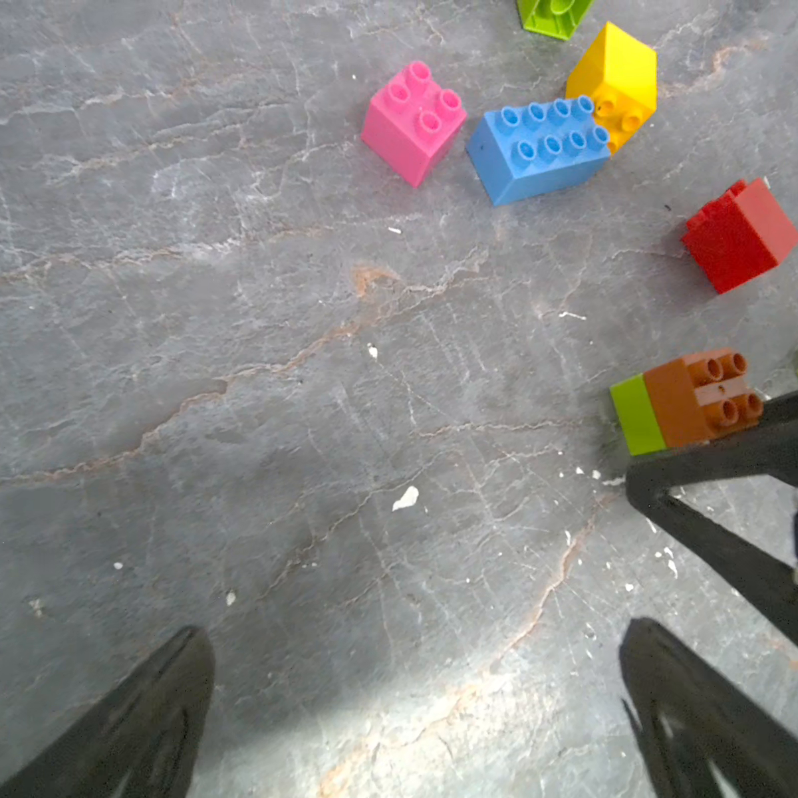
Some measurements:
If x increases rightward in the image, is the image x of the pink square brick at (414, 120) minus the image x of the yellow brick at (614, 73) negative or positive? Negative.
From the camera's view, the space between the yellow brick at (614, 73) and the pink square brick at (414, 120) lies on which side of the yellow brick at (614, 73), left or right? Left.
